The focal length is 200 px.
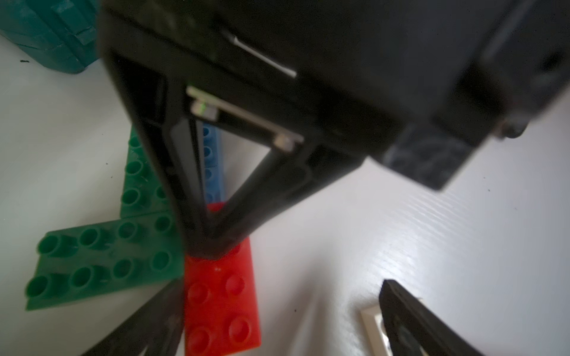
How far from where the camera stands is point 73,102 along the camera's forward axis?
0.173 metres

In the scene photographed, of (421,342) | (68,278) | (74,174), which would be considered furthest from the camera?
(74,174)

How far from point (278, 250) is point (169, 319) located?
0.227 ft

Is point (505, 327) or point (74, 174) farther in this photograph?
point (74, 174)

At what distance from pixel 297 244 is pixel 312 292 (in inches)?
1.12

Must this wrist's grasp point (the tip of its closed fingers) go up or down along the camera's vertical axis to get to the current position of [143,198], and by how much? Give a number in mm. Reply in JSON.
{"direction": "up", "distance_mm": 38}

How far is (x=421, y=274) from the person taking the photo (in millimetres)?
134

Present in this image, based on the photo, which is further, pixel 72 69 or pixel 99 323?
pixel 72 69

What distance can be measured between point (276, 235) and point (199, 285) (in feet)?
0.194

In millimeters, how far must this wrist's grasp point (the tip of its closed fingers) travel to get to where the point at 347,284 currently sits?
55

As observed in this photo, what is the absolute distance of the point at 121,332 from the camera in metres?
0.063

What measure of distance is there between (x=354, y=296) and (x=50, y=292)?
162mm

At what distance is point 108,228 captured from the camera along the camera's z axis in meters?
0.110

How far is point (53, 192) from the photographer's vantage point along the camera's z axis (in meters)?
0.141

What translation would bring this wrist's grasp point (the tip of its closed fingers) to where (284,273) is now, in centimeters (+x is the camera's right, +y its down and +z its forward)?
(0.0, 0.8, 3.4)

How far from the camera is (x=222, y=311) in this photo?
0.087 m

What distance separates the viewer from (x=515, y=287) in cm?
13.4

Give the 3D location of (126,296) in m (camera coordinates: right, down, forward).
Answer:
(-0.096, 0.068, 0.119)

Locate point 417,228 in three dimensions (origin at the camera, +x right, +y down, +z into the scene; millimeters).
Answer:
(98, 35, 147)

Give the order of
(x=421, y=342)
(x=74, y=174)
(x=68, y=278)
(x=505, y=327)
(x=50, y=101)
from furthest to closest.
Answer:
1. (x=50, y=101)
2. (x=74, y=174)
3. (x=505, y=327)
4. (x=68, y=278)
5. (x=421, y=342)

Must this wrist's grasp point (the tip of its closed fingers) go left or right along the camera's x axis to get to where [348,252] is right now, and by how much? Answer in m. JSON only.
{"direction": "right", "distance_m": 0.044}

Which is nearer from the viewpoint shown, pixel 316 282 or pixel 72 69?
pixel 316 282

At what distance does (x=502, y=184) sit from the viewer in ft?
0.542

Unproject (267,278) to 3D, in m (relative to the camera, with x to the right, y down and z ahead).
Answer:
(-0.011, 0.061, 0.128)

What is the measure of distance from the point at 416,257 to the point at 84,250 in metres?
0.201

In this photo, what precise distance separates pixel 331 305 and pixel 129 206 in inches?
5.30

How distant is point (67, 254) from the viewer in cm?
10.3
